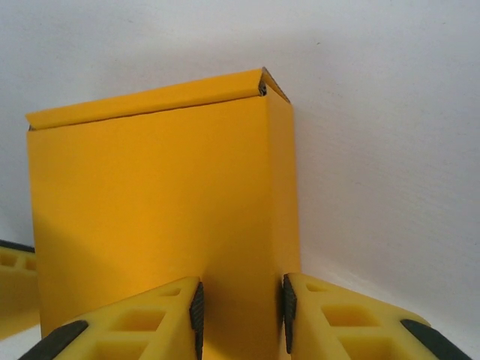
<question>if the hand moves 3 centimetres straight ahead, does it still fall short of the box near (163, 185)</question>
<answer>no</answer>
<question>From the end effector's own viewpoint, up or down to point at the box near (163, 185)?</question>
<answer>up</answer>
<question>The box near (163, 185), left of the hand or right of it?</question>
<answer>left</answer>
